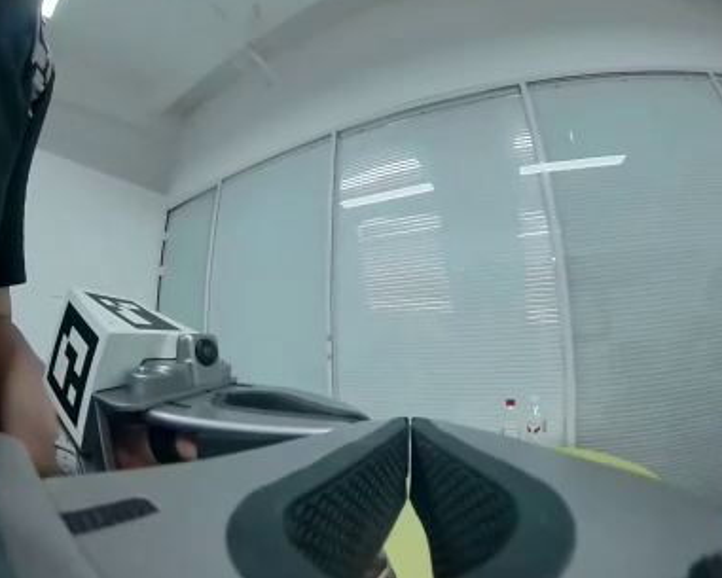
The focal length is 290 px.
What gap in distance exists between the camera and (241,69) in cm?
221.7

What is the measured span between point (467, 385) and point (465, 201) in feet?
2.79

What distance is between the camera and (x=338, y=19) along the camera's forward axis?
73.55 inches

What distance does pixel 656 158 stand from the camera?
31.35 inches

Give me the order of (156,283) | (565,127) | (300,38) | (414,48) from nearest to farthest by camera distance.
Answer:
(565,127)
(414,48)
(300,38)
(156,283)

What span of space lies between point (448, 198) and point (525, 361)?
832 mm

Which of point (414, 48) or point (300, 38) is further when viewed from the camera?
point (300, 38)

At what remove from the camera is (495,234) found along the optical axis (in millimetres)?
1163

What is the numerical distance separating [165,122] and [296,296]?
2685mm

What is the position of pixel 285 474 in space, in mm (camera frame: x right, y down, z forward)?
(-21, 49, 69)

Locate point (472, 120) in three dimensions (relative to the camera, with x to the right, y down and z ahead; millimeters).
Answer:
(557, -879, 1260)

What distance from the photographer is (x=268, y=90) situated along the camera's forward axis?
210.9 centimetres

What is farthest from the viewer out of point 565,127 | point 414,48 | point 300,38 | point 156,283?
point 156,283

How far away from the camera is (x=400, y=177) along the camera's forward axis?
142.5cm

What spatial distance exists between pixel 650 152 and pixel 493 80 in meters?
0.89

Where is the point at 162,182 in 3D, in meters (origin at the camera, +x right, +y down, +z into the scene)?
(-2.082, -1.057, 2.613)

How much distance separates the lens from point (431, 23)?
1439mm

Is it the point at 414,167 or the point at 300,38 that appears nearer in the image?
the point at 414,167

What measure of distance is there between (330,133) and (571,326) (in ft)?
5.63

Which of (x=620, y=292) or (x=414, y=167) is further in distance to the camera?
(x=414, y=167)

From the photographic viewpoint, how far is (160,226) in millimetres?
2611

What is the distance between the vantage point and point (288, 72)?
2017 mm

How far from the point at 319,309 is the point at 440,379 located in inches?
29.13
